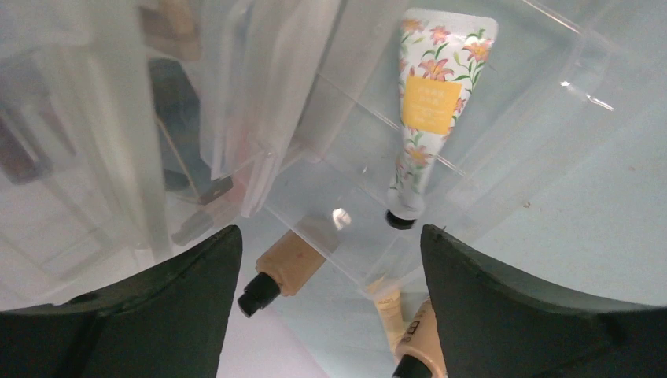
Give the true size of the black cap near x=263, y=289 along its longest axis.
about 3.3 centimeters
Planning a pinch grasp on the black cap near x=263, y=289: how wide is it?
about 2.2 centimeters
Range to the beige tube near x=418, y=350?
about 23.1 centimeters
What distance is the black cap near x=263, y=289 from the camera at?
about 26.2 centimeters
